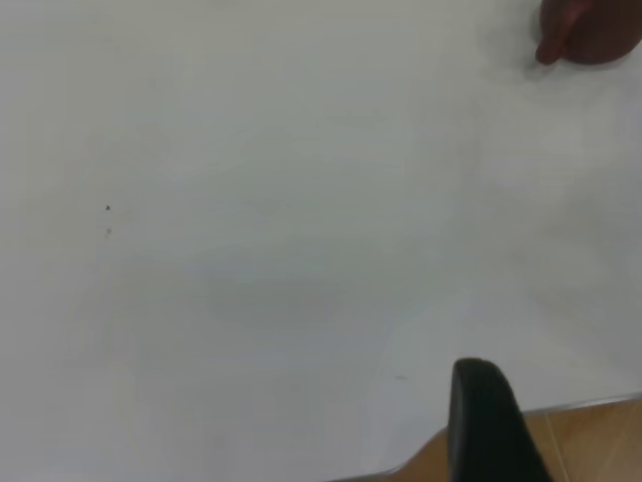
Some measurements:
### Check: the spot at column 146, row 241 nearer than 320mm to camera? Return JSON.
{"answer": false}

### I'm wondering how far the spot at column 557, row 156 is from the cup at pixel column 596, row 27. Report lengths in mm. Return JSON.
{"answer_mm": 109}

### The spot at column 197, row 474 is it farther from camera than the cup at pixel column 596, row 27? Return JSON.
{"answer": false}

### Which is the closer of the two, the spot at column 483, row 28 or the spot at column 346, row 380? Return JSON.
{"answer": "spot at column 346, row 380"}

